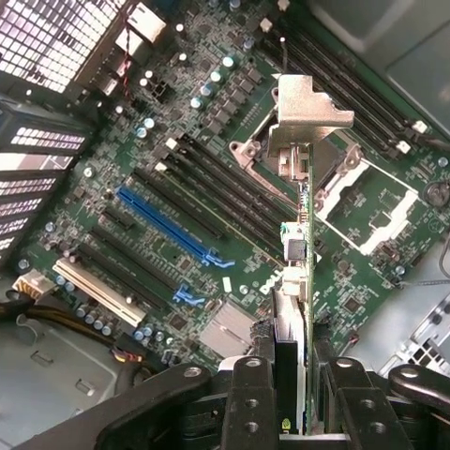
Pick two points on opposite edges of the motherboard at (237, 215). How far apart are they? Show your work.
Real size ≈ 30.8 cm
Edges: (142, 345), (355, 57)
Size in pixels = √((355 − 142)² + (345 − 57)²) = 358 px
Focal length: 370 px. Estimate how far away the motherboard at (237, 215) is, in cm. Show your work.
Depth = focal length × real size / size in pixels = 370 × 30.8 / 358 = 31.8 cm
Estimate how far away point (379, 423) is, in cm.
7.7
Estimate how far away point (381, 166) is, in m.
0.315
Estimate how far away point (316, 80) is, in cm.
29.9
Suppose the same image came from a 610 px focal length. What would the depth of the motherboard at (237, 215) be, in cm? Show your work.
Depth = focal length × real size / size in pixels = 610 × 30.8 / 358 = 52.5 cm
